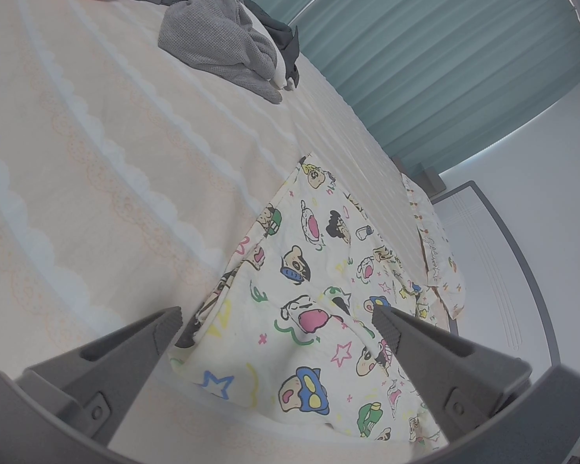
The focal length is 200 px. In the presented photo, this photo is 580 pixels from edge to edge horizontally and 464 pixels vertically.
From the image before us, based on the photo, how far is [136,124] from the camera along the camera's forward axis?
12.6 cm

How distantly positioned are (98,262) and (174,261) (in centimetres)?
4.7

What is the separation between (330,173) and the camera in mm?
325

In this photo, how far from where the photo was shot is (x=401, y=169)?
1.420m

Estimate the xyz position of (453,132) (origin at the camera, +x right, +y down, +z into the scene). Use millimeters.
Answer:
(1302, -737, 1224)

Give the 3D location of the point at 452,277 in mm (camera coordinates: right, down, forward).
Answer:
(639, 192, 678)

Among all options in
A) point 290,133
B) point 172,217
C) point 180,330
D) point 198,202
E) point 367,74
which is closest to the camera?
point 180,330

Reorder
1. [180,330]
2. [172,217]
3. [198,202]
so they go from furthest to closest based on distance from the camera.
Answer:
[198,202] > [172,217] > [180,330]

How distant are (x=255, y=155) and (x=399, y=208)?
682 mm

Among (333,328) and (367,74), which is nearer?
(333,328)

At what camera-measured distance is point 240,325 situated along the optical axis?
112 mm

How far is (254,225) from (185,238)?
6.7cm

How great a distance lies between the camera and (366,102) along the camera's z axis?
1239 millimetres

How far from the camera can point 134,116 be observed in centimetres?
12.6

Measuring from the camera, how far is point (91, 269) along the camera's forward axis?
81 millimetres

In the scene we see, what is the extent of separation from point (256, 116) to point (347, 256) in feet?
0.780

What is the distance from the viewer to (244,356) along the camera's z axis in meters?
0.108

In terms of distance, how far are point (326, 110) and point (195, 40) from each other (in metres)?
0.485

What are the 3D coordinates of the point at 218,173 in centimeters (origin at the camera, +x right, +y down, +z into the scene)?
(-6.6, -5.3, 17.4)

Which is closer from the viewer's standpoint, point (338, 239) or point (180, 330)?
point (180, 330)

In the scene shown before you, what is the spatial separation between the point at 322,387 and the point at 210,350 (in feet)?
0.367

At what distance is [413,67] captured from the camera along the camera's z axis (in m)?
0.982

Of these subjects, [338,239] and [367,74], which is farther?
[367,74]
